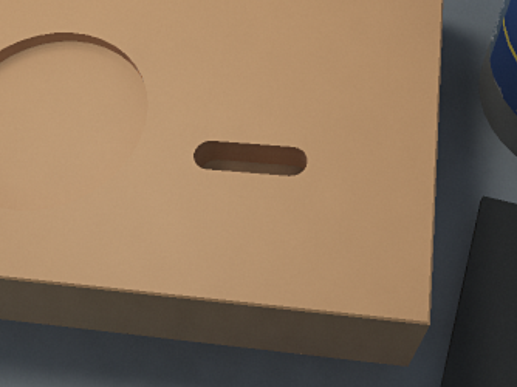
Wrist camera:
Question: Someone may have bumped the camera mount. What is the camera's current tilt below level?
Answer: ~63 deg

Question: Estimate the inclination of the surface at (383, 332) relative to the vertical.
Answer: ~0 deg

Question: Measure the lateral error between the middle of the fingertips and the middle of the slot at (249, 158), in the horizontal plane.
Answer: ~6cm

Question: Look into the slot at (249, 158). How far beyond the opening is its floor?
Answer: ~1cm

